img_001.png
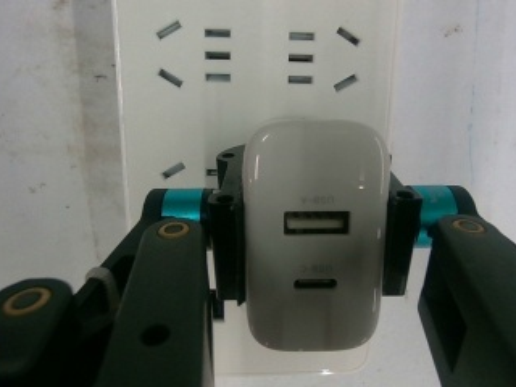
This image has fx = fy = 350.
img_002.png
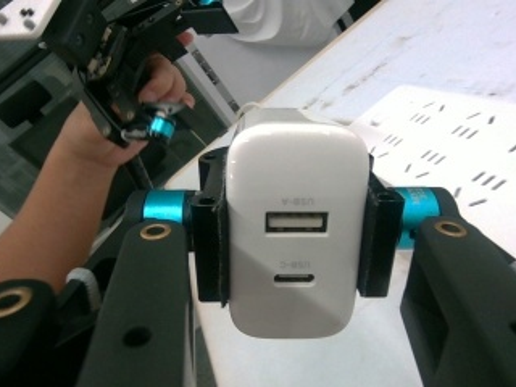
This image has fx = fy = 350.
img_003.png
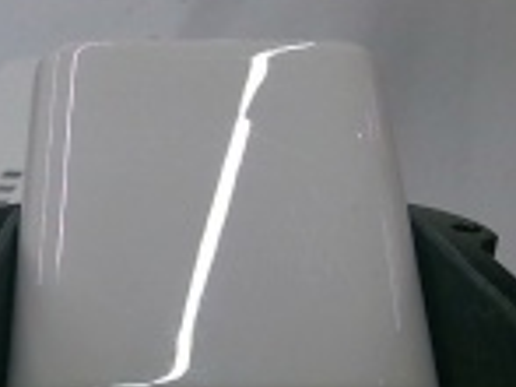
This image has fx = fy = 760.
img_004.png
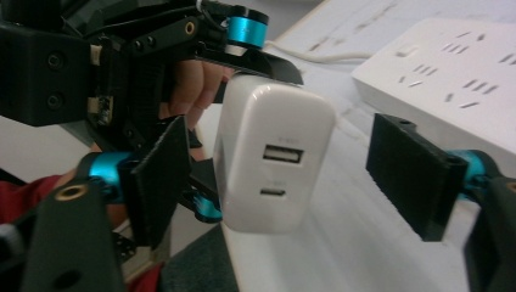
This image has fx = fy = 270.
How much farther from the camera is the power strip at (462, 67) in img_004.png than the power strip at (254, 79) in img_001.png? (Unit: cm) 6.7
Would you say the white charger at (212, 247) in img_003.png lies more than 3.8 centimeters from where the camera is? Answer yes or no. Yes
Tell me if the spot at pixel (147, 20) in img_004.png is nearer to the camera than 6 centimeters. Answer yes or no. No
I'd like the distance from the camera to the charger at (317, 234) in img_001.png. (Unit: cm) 8.1
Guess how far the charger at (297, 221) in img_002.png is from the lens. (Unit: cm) 8.8
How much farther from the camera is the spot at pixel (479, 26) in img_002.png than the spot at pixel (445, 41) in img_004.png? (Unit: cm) 16.1
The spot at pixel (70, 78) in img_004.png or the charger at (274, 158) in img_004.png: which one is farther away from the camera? spot at pixel (70, 78) in img_004.png
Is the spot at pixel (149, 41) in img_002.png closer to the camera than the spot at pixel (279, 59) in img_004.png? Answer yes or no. No
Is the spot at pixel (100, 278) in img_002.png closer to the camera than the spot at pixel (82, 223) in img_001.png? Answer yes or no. Yes
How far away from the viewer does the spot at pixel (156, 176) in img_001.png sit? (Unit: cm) 11.4
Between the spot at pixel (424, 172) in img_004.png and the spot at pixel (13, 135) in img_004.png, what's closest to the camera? spot at pixel (424, 172) in img_004.png
